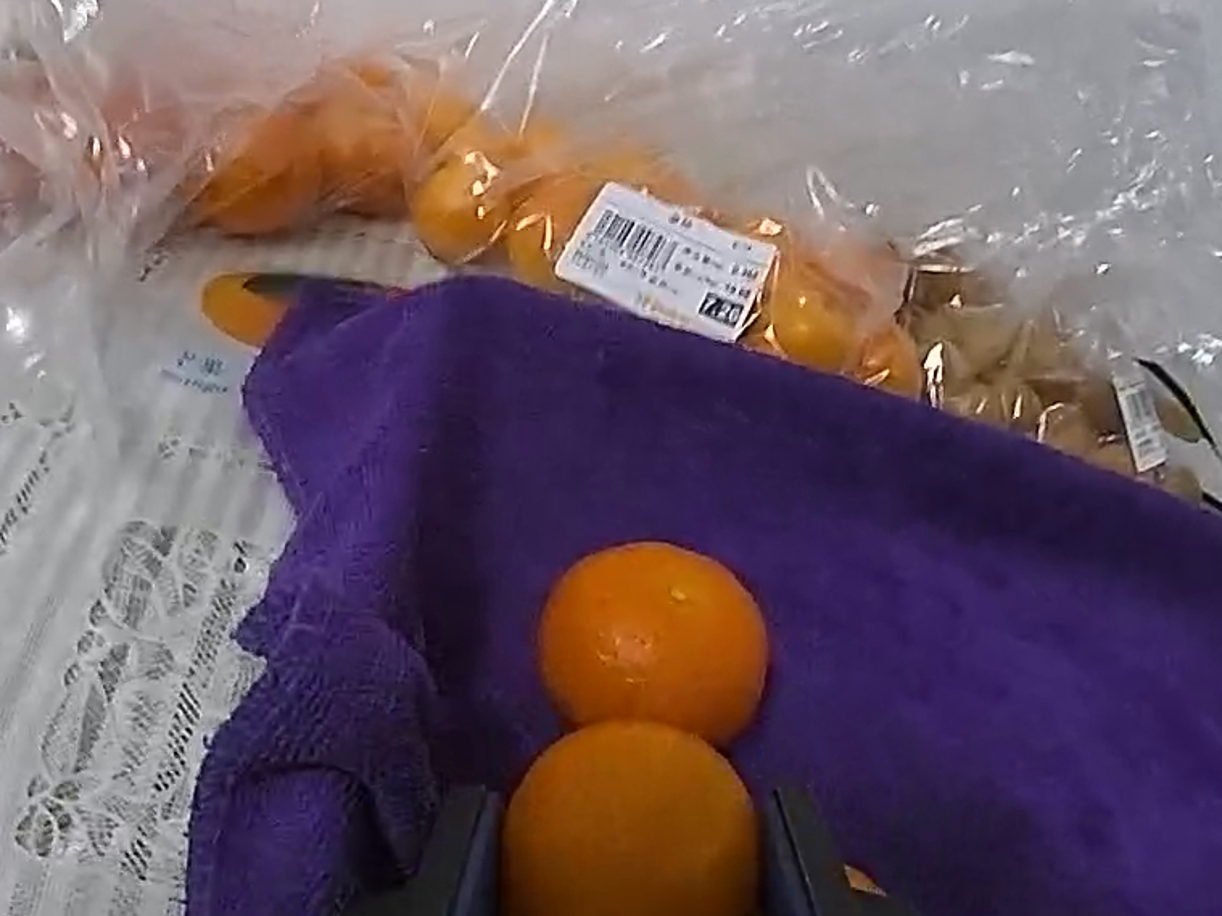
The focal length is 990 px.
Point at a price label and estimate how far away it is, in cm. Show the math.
Pixel: (670, 259)
Edge pixels: (578, 224), (759, 304)
Size in pixels = √((759 - 578)² + (304 - 224)²) = 198 px
Real size ≈ 5.9 cm
Distance from the camera = focal length · real size / size in pixels = 990 · 5.9 / 198 = 29.5 cm
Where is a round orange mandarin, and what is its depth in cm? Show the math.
Pixel: (654, 641)
Edge pixels: (540, 627), (771, 653)
Size in pixels = √((771 - 540)² + (653 - 627)²) = 232 px
Real size ≈ 4.1 cm
Distance from the camera = focal length · real size / size in pixels = 990 · 4.1 / 232 = 17.5 cm
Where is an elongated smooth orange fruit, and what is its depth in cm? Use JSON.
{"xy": [630, 887], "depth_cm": 10.2}
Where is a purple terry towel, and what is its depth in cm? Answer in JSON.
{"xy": [1048, 670], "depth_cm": 24.1}
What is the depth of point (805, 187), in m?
0.306
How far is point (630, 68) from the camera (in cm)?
29.0
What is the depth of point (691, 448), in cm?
22.9
